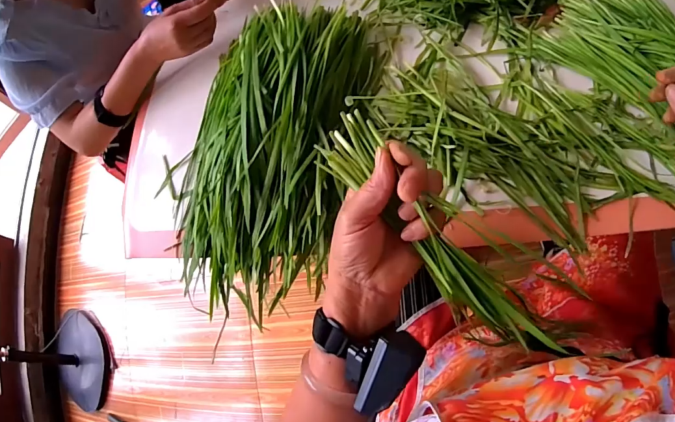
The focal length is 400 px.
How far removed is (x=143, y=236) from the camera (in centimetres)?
48.4

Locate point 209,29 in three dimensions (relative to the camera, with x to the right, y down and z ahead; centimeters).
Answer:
(-18.9, -24.3, 49.4)

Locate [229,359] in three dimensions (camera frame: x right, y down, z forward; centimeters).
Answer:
(-37.2, 47.7, 121.3)

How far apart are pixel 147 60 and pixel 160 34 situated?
44 millimetres

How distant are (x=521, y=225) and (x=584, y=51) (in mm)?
213

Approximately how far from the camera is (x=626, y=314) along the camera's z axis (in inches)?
17.16

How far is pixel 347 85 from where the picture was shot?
419mm

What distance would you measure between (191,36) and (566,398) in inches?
22.38

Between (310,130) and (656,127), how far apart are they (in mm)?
372

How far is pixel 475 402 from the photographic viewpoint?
0.251 meters

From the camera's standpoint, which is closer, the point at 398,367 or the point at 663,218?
the point at 398,367

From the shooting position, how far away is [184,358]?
4.090ft

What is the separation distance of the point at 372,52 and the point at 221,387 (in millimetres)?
1158

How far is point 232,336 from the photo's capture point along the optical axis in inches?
47.94

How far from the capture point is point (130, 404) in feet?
4.078

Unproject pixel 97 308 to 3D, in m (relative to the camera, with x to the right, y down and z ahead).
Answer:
(-1.095, 0.425, 1.508)

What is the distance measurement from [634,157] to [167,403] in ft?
4.899

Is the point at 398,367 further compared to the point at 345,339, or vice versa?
the point at 345,339

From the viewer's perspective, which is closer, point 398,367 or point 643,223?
point 398,367

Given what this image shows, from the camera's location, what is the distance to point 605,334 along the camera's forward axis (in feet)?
1.127

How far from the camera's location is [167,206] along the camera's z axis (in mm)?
480
